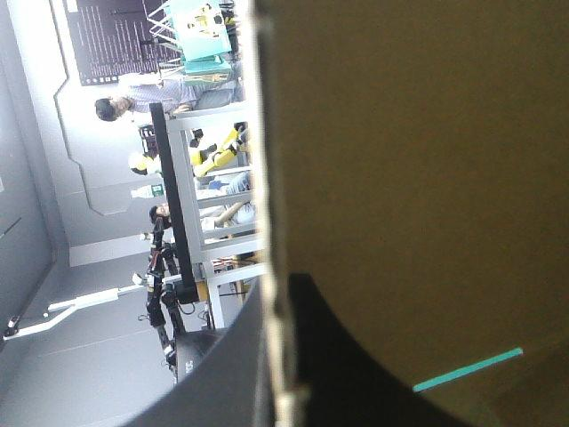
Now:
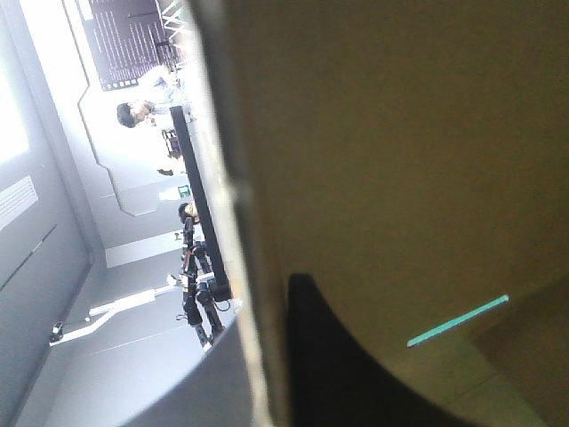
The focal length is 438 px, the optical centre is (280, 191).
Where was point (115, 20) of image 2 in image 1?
[100, 16]
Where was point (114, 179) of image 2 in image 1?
[85, 175]
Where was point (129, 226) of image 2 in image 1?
[96, 225]
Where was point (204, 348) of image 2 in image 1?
[165, 350]
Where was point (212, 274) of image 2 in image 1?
[178, 276]
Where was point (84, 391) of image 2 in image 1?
[35, 391]
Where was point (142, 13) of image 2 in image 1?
[128, 11]
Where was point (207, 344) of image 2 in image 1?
[168, 347]
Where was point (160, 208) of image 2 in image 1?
[131, 208]
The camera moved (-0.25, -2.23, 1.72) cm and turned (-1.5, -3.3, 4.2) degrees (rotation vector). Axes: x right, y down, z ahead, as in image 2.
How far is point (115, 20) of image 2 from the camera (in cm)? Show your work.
In image 1: (100, 16)
Lens distortion: small
Corrected for the turn = (100, 16) rotated by (1.5, 3.3, -4.2) degrees = (115, 19)
Shift in y = 19 - 20 = -1 px, too small to triangulate
Estimated depth ~ 496.6 cm
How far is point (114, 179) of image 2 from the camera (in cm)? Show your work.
In image 1: (85, 175)
Lens distortion: small
Corrected for the turn = (85, 175) rotated by (1.5, 3.3, -4.2) degrees = (113, 177)
Shift in y = 177 - 179 = -2 px, too small to triangulate
Estimated depth ~ 552.5 cm
